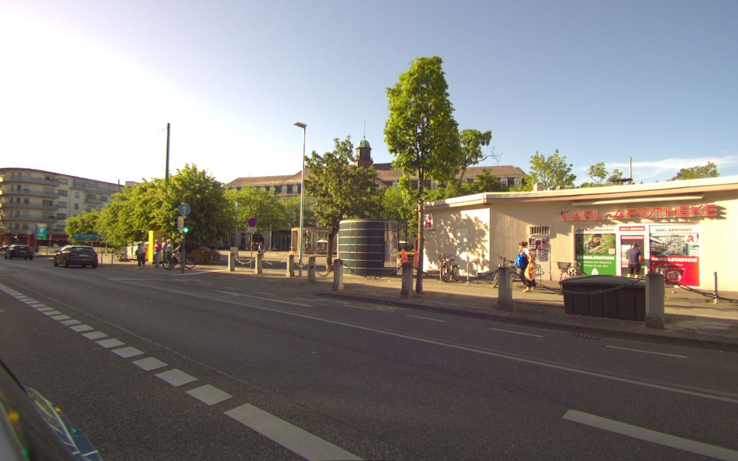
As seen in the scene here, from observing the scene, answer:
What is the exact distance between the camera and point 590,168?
3824cm

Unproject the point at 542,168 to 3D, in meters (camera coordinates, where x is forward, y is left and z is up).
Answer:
(32.45, -15.16, 4.96)

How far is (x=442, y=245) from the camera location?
21.6 m

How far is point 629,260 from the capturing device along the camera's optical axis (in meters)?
15.4

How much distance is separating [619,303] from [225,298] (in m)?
10.0

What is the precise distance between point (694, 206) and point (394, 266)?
11997mm

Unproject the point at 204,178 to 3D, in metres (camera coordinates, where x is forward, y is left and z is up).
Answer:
(29.65, 12.30, 3.85)

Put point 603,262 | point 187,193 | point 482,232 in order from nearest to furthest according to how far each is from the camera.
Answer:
point 603,262 → point 482,232 → point 187,193

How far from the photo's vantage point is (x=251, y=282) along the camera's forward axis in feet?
56.1

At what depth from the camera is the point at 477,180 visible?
1158 inches

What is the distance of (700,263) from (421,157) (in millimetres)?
11667

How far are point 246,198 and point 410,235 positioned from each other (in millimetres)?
49792

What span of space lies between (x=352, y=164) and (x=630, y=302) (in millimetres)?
17303

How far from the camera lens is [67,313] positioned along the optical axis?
26.5ft

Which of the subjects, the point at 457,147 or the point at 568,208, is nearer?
the point at 457,147

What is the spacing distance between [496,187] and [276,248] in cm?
5423

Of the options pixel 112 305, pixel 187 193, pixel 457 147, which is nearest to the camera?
pixel 112 305

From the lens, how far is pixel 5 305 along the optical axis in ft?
29.9

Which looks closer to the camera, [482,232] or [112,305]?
[112,305]

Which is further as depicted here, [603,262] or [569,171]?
[569,171]

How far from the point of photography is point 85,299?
1021 cm

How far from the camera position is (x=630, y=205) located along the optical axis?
1587 centimetres

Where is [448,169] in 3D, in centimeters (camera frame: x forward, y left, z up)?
(1191, -264, 181)
